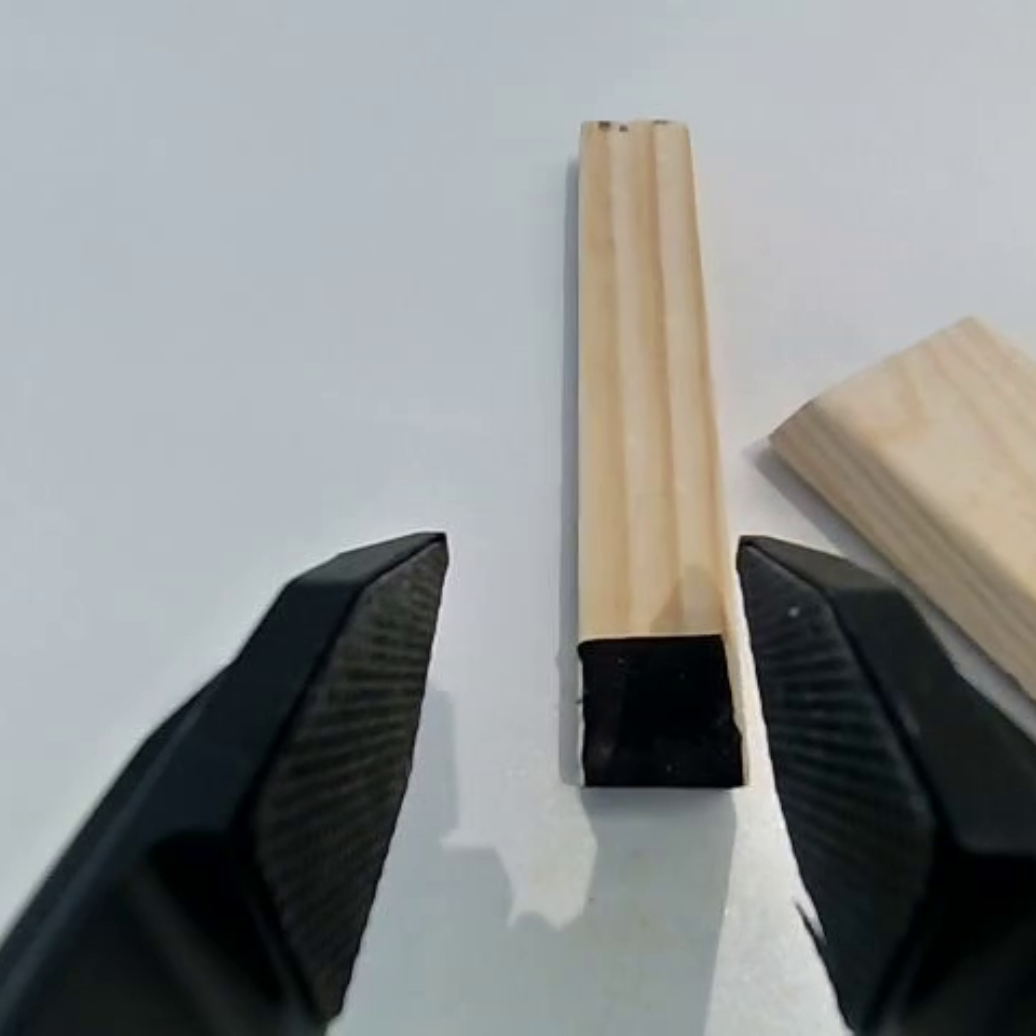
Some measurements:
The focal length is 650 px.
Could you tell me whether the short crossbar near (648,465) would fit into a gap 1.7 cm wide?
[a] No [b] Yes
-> [a]
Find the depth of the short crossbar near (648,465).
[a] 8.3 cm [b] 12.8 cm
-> [b]
